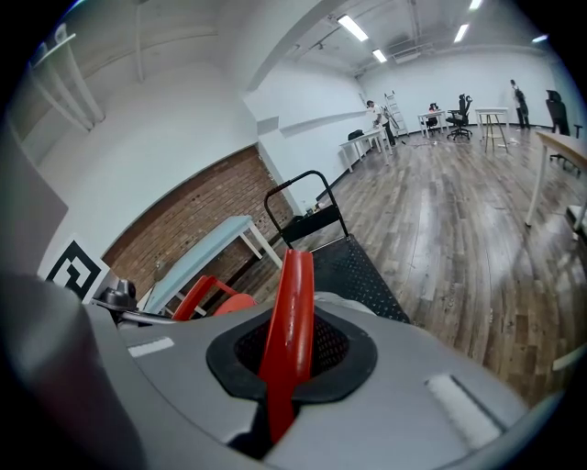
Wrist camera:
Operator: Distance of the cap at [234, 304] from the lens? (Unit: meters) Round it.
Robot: 0.15
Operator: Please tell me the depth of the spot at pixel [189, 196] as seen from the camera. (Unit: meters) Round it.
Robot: 1.36
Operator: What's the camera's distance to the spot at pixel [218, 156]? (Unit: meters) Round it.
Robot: 1.42
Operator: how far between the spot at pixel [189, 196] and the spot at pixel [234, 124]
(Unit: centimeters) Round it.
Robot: 110
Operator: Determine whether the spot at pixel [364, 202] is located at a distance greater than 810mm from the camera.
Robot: yes
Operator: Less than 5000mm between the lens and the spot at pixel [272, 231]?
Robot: yes
